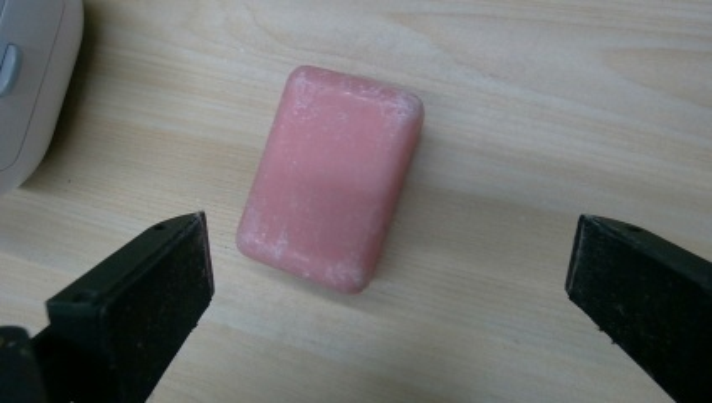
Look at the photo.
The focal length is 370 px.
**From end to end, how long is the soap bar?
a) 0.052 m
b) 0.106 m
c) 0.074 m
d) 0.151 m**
c)

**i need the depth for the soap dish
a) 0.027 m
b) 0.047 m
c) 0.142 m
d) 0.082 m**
c)

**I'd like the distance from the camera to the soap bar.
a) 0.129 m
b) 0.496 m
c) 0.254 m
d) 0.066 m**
a)

